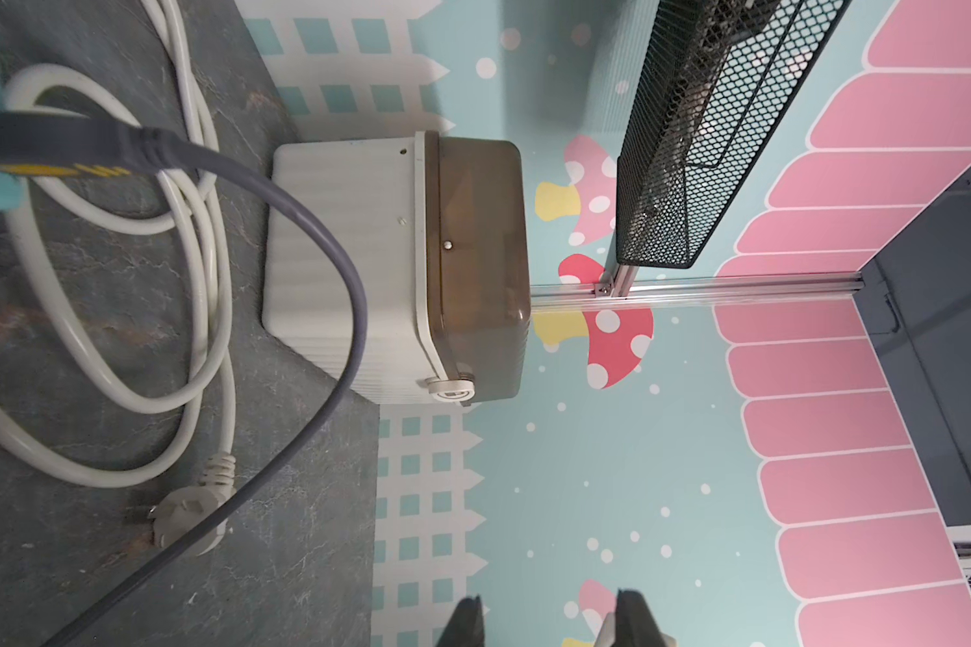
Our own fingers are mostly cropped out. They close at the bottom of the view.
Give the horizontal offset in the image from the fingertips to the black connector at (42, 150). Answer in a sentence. The side offset from the fingertips to the black connector at (42, 150) works out to 10.4 cm left.
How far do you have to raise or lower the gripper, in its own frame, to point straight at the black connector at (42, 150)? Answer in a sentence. In the wrist camera image, the vertical offset of the black connector at (42, 150) from the gripper's pointing line is 8.7 cm up.
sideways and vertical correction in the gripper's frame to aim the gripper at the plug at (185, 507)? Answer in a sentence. The alignment correction needed for the plug at (185, 507) in the gripper's frame is 18.2 cm left and 6.6 cm down.
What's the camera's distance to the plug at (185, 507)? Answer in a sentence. The camera sees the plug at (185, 507) at a depth of 22.1 cm.
